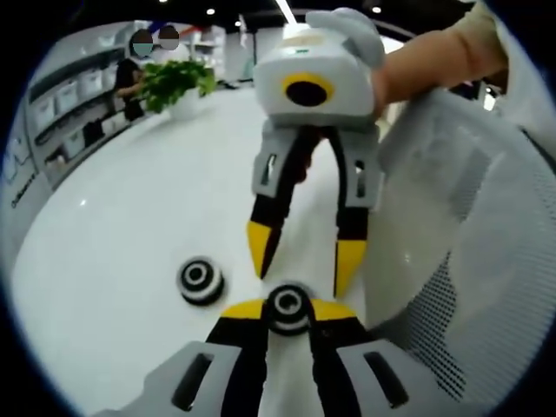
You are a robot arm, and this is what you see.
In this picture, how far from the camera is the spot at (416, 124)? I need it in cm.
That's 17.3 cm.
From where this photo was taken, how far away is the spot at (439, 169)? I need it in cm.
It's 15.0 cm away.
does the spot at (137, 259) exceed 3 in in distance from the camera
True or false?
True.
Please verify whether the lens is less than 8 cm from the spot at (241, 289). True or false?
False.
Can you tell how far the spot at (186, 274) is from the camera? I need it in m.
Looks like 0.136 m.
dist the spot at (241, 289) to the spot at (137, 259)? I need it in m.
About 0.137 m.
